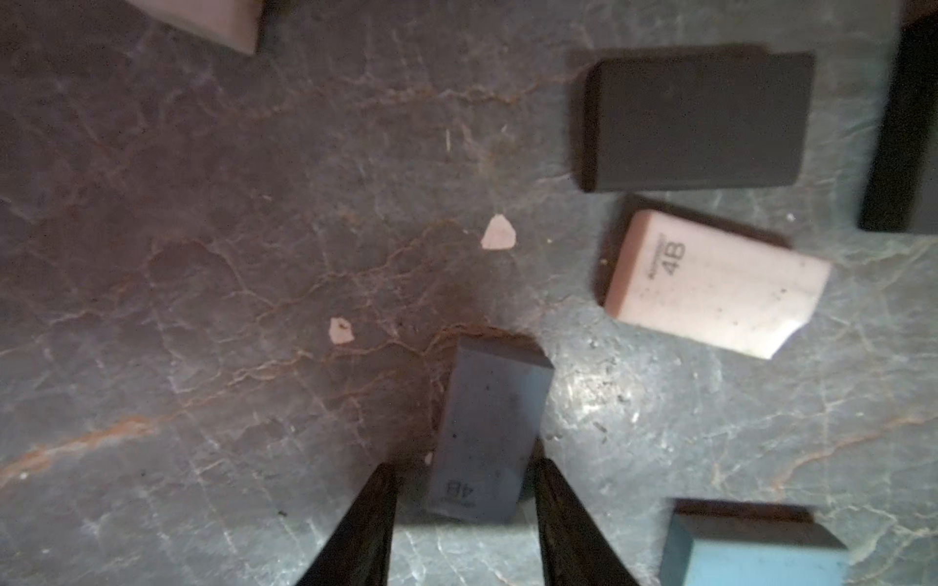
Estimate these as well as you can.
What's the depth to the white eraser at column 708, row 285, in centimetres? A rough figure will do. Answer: approximately 8 centimetres
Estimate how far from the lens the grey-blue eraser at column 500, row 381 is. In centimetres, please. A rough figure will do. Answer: approximately 8 centimetres
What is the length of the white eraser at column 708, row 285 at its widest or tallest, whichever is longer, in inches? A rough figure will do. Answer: approximately 2 inches
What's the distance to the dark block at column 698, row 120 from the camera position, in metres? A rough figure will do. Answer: approximately 0.07 metres
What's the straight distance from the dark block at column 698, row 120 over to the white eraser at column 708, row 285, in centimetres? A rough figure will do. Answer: approximately 3 centimetres
